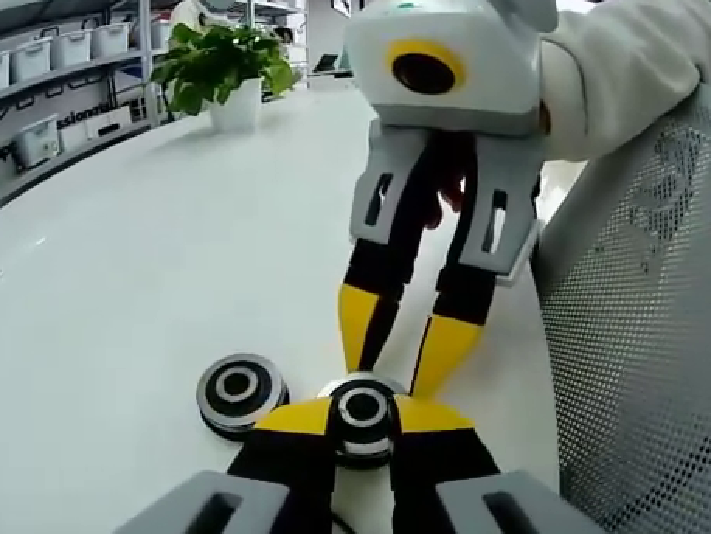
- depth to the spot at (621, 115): 14.2 centimetres
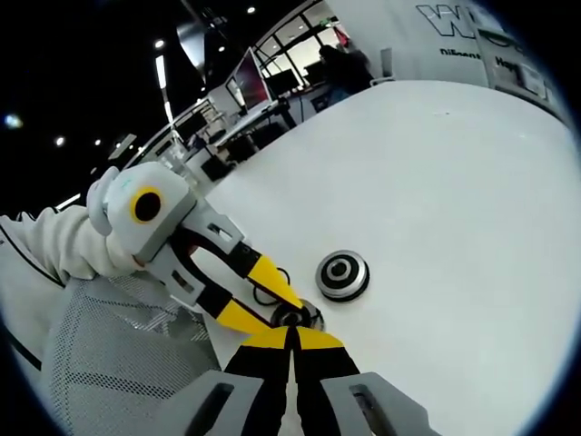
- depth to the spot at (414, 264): 13.5 centimetres
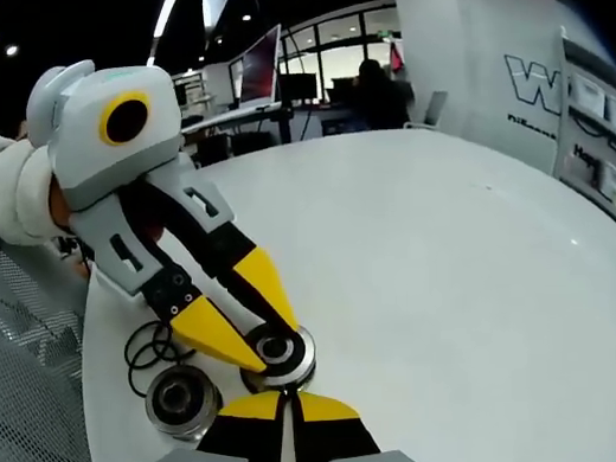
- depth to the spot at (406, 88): 190.0 centimetres
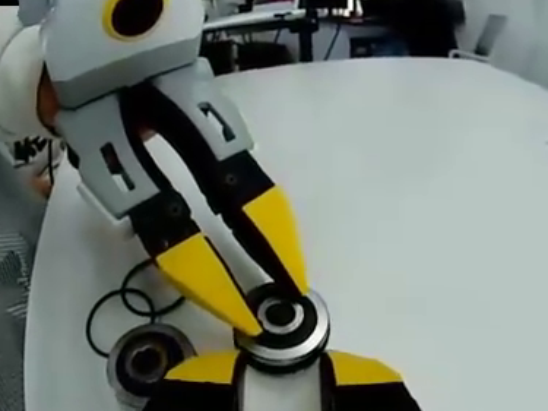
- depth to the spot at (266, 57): 204.6 centimetres
